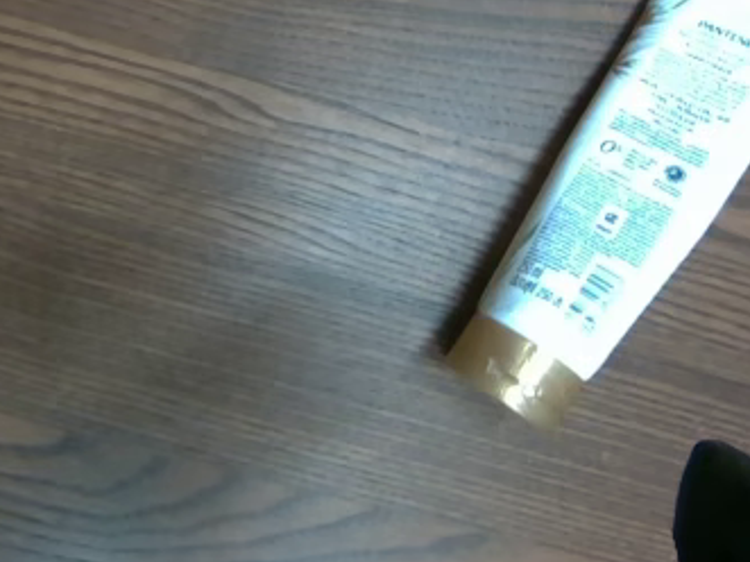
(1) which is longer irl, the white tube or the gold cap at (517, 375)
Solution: white tube
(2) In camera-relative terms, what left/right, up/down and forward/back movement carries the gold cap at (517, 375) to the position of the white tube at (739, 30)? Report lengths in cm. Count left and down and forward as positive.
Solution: (-9.5, -13.2, 1.9)
